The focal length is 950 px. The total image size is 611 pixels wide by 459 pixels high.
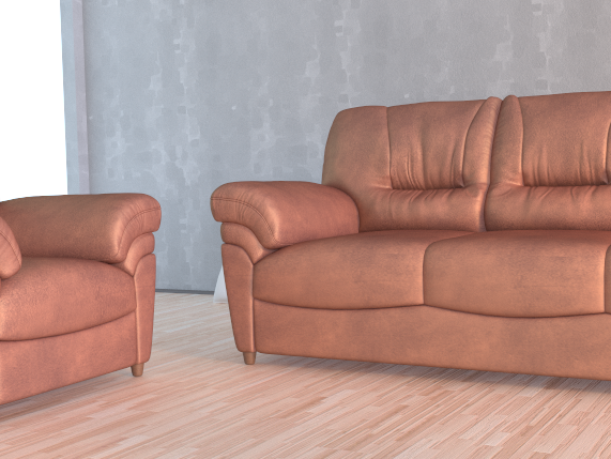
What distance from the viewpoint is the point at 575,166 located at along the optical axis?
3460 mm

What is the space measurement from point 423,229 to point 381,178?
309mm

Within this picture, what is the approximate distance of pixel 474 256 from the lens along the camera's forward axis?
9.62 feet

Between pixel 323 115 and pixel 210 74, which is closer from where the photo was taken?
pixel 323 115

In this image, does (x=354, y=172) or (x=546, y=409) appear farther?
(x=354, y=172)

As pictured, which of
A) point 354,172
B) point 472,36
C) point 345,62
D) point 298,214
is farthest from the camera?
point 345,62

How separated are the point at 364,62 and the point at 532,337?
8.07 feet

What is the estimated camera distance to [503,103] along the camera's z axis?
12.2 ft

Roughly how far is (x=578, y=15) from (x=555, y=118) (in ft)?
3.72

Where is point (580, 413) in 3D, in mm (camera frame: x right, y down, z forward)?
(752, 503, 2595)

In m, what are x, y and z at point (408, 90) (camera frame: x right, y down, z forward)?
(0.53, -0.71, 4.87)

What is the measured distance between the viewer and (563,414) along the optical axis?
102 inches

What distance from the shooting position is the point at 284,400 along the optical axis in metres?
2.83

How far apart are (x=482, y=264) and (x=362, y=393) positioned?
1.76 feet

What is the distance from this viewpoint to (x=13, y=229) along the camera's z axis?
327 centimetres

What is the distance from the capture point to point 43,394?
2.99m

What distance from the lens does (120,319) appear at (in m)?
3.11

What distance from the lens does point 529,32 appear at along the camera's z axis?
14.9 feet

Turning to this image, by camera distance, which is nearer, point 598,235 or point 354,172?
point 598,235

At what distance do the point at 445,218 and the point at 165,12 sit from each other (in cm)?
269

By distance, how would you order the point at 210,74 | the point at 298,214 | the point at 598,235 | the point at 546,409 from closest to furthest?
the point at 546,409 → the point at 598,235 → the point at 298,214 → the point at 210,74

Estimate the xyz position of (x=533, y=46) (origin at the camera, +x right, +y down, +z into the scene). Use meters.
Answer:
(1.09, -0.87, 4.55)

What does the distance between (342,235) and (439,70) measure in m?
1.70
